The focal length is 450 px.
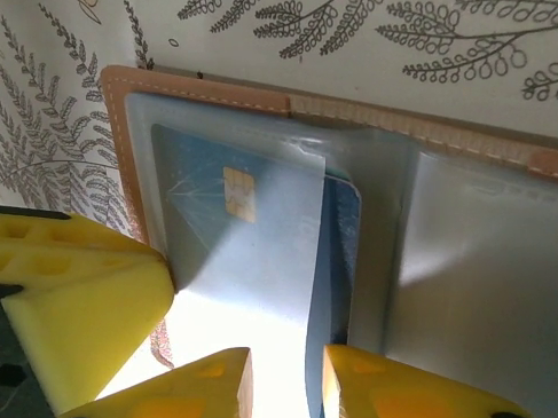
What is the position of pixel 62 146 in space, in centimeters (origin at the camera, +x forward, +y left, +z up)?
(15.9, 7.7, 2.2)

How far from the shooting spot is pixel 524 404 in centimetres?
7.4

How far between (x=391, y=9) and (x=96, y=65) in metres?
0.091

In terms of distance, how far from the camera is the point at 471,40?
0.213 ft

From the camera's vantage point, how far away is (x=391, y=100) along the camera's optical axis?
0.076m

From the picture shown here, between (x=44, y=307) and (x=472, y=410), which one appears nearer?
(x=472, y=410)

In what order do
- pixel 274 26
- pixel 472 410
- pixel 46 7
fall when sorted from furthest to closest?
pixel 46 7, pixel 274 26, pixel 472 410

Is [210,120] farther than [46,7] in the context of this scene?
No

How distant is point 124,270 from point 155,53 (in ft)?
0.178

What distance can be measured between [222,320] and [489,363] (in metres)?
0.064

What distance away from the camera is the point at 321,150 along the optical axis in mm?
77

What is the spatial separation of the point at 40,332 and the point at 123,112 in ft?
0.190

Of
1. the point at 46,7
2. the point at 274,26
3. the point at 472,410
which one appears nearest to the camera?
the point at 472,410

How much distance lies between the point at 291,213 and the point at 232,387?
0.033 metres

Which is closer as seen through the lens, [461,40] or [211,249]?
[461,40]

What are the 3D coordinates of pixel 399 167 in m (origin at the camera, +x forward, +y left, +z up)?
(0.073, -0.020, 0.007)

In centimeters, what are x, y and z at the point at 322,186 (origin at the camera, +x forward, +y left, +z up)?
(8.0, -0.8, 0.4)

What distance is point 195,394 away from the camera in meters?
0.071

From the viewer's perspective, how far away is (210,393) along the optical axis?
0.234ft

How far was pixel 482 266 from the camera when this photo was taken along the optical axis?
70mm

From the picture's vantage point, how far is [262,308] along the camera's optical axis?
4.06 inches

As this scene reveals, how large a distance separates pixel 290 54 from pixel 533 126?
0.146 feet

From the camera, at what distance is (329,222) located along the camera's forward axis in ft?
0.263
